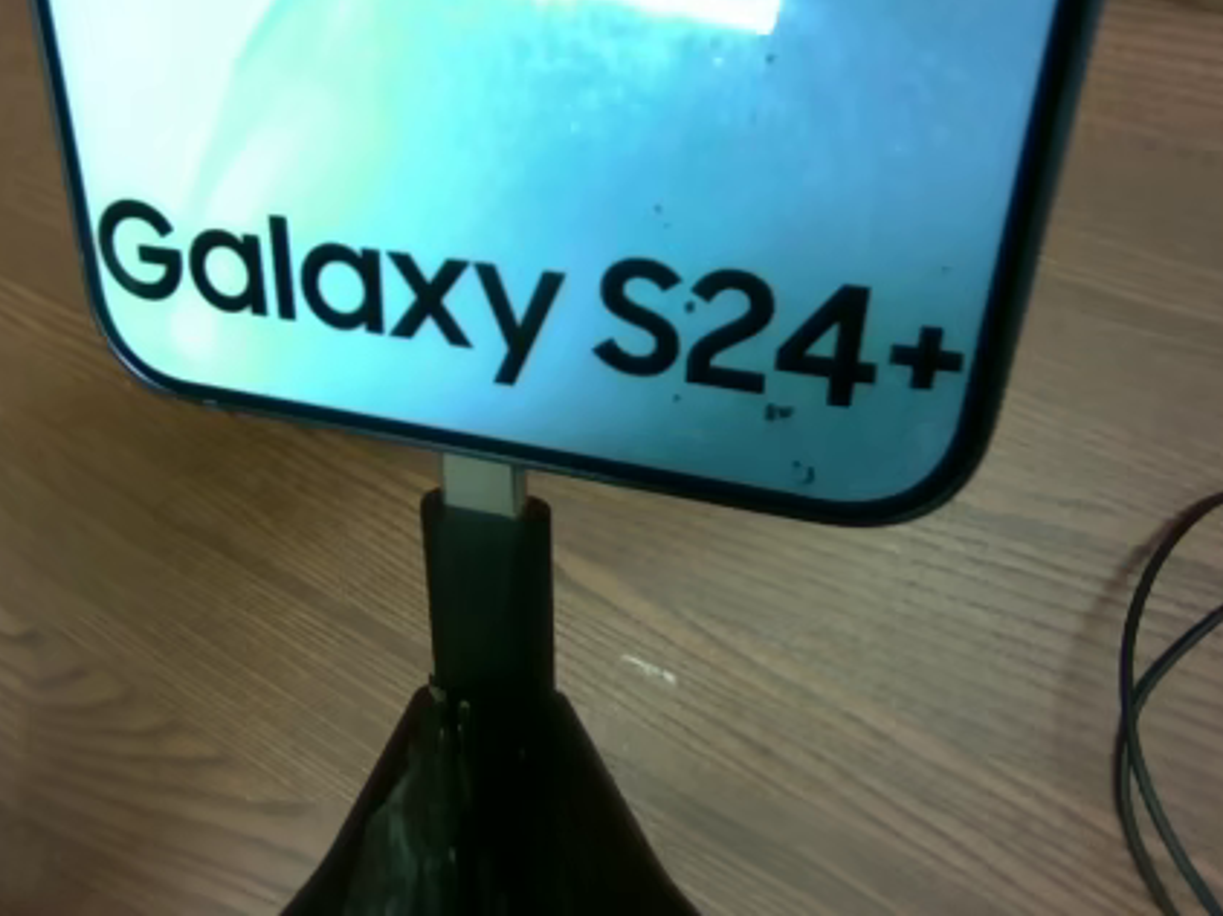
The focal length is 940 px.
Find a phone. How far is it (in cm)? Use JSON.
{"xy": [554, 134], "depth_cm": 6.4}
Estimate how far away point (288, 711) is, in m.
0.460
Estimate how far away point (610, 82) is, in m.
0.062
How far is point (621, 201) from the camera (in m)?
0.065
